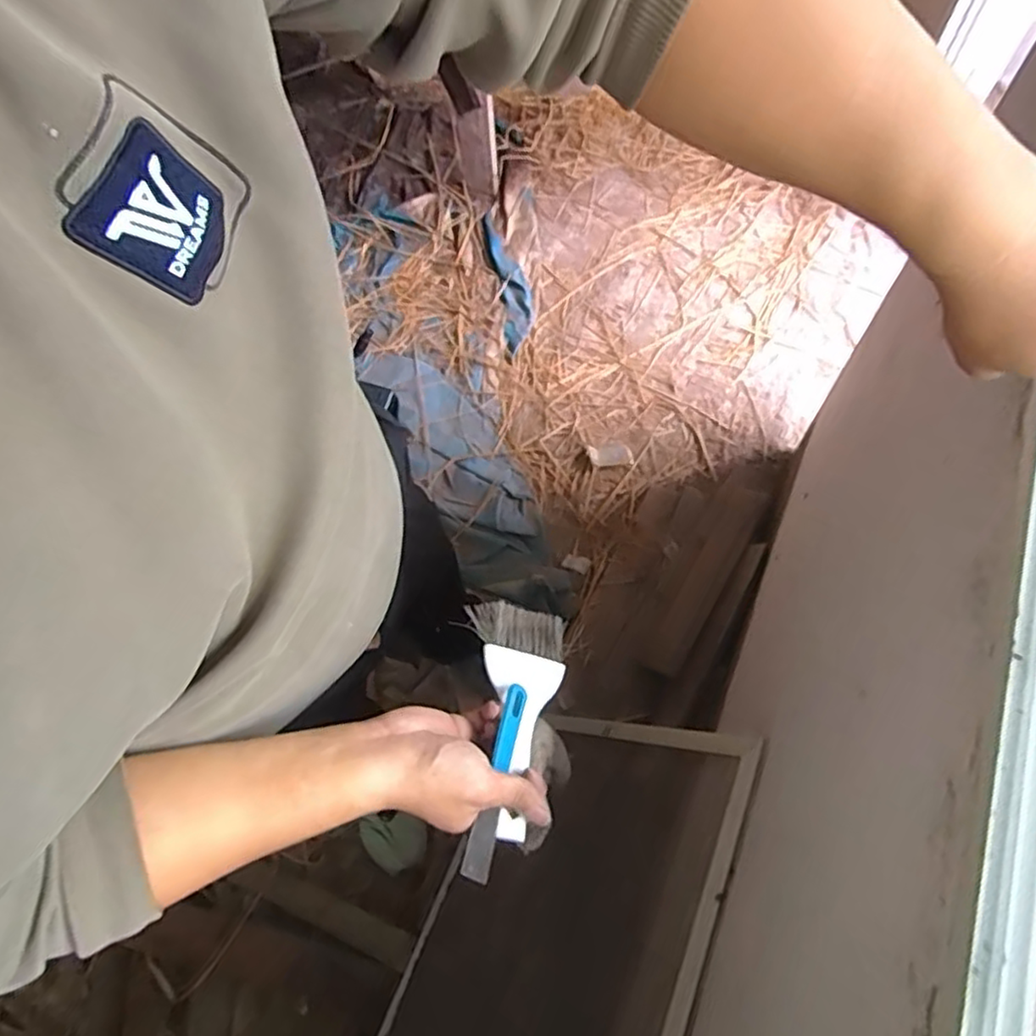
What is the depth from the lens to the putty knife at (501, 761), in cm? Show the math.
Edge pixels: (516, 684), (472, 881)
Real size across the view ~ 14.7 cm
Apparent size = sqrt((516 - 472)**2 + (881 - 684)**2) = 202 px
Focal length ~ 660 px
Distance from the camera = focal length * real size / apparent size = 660 * 14.7 / 202 = 48.0 cm
